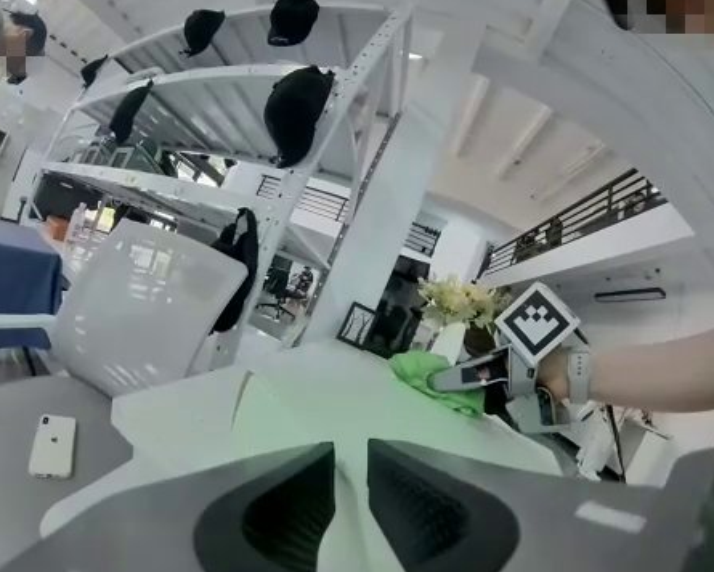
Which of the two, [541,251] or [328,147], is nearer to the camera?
[328,147]

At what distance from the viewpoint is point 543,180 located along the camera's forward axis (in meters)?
4.576

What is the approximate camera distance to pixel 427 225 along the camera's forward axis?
6572 millimetres

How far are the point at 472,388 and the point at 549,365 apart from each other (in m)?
0.094

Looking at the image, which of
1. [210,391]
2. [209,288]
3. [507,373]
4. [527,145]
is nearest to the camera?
[210,391]

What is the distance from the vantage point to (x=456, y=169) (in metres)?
5.832

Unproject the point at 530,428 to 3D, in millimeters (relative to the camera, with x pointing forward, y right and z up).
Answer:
(211, 198, -152)

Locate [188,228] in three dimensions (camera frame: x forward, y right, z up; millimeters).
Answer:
(1322, -1027, 382)

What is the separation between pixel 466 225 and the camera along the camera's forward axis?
20.209 feet

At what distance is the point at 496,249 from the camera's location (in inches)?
238.19

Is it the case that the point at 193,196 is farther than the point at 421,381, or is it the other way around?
the point at 193,196

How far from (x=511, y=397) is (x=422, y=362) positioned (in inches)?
4.94

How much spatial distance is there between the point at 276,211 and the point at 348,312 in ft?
1.582

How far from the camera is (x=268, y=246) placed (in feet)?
1.634

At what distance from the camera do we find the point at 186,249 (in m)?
0.473

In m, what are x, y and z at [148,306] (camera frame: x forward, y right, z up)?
(0.397, -0.420, -0.026)

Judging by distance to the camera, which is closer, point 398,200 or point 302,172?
point 302,172

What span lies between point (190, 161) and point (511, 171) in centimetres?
735.6

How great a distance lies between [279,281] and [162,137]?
281.4 centimetres

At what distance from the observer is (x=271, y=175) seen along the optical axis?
6.741 m

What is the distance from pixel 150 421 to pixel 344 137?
940mm

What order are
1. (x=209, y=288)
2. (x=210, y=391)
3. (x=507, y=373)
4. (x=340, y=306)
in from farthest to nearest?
(x=340, y=306) → (x=209, y=288) → (x=507, y=373) → (x=210, y=391)

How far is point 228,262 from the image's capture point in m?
0.469
